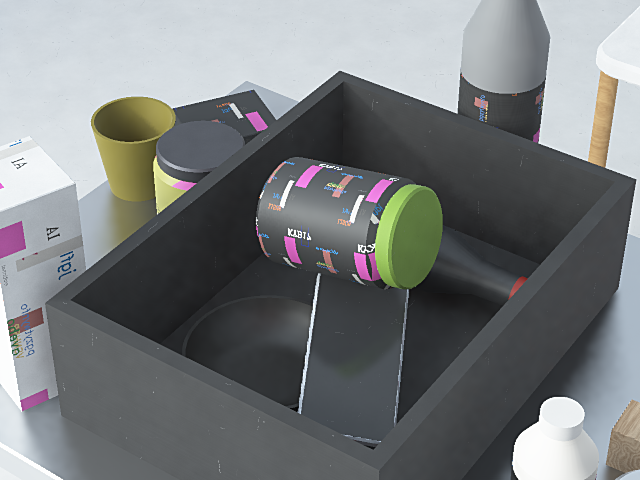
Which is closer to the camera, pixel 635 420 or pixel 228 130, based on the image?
pixel 635 420

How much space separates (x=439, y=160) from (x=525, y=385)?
0.25 m

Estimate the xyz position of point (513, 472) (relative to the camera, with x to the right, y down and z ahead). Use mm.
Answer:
(137, 164, 1066)

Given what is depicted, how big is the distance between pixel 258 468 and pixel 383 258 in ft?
0.62

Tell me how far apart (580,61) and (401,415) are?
195.3 centimetres

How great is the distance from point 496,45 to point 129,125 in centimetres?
37.7

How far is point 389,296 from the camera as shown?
124.4 centimetres

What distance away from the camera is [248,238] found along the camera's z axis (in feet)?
4.40

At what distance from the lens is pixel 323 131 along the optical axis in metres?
1.39

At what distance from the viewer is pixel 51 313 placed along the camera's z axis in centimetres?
114.4

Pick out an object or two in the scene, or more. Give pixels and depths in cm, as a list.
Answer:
- cup (131, 157): 139.7 cm
- jar (349, 223): 116.7 cm

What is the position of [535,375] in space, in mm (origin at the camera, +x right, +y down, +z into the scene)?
(175, 110, 1228)

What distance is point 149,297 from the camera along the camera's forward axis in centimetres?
123.8

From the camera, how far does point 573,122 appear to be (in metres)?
2.87

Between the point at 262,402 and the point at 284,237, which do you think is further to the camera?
the point at 284,237

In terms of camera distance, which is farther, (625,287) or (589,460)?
(625,287)

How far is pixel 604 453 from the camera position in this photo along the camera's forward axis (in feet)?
3.89

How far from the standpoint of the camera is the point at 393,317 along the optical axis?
123.2 cm
